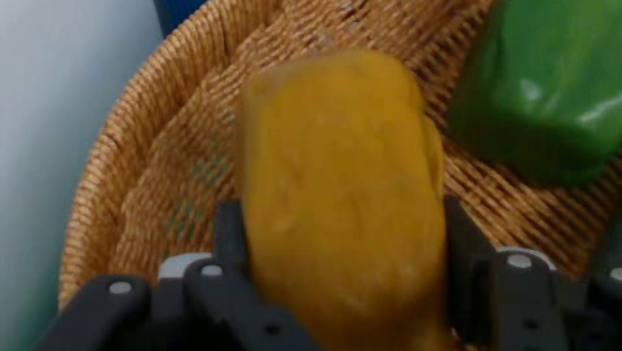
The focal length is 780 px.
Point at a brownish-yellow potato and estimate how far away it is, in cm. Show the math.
Position in the image: (342, 156)
Edge pixels: (244, 210), (441, 201)
Size in the image = √((441 - 244)² + (210 - 201)²) = 197 px
True size ≈ 4.2 cm
Distance = focal length × true size / size in the image = 780 × 4.2 / 197 = 16.6 cm
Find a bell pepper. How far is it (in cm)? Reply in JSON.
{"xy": [537, 102], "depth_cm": 27.5}
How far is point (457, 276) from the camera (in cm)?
16.0
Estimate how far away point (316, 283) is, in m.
0.161
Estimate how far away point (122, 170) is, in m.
0.272
